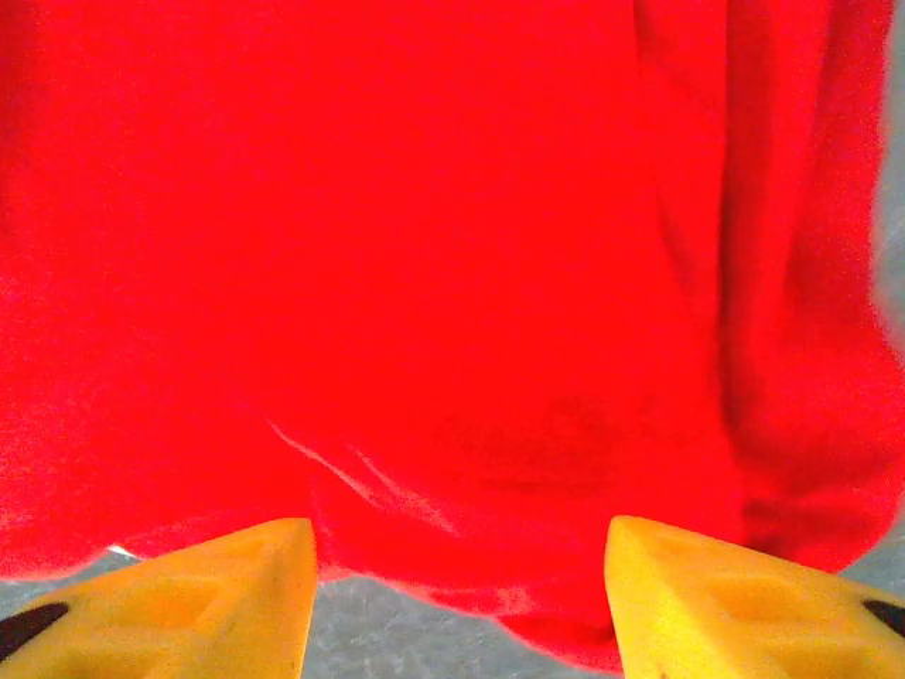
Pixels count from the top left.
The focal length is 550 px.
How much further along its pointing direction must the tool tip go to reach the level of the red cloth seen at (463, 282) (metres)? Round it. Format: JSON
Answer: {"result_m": 0.07}
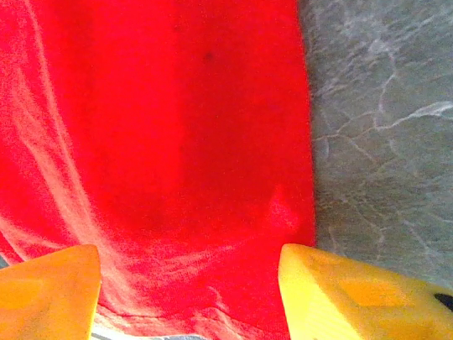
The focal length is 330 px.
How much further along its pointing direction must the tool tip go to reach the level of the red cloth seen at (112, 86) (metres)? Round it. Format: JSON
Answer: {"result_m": 0.02}
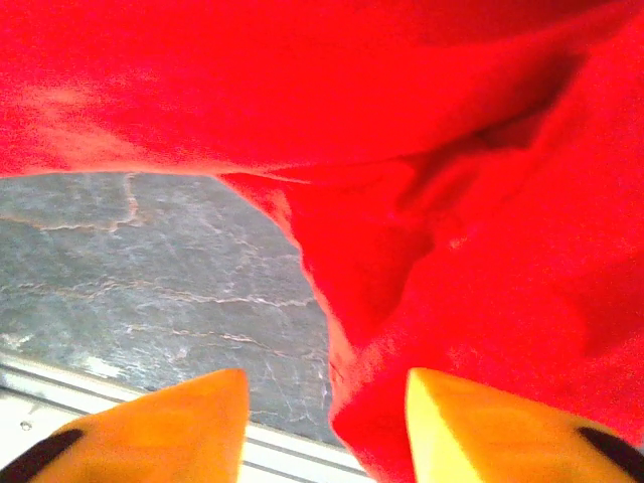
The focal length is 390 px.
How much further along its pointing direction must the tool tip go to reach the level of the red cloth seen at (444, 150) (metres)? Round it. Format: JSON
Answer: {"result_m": 0.04}
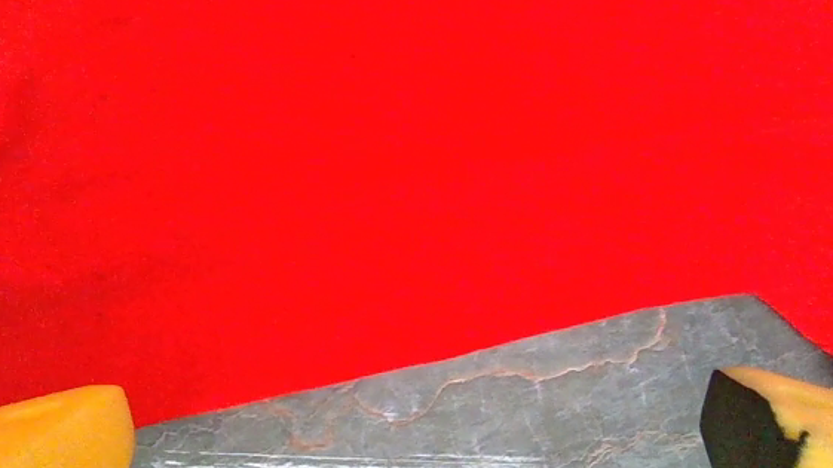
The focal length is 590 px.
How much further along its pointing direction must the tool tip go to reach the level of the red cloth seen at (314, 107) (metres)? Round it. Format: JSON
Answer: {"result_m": 0.11}
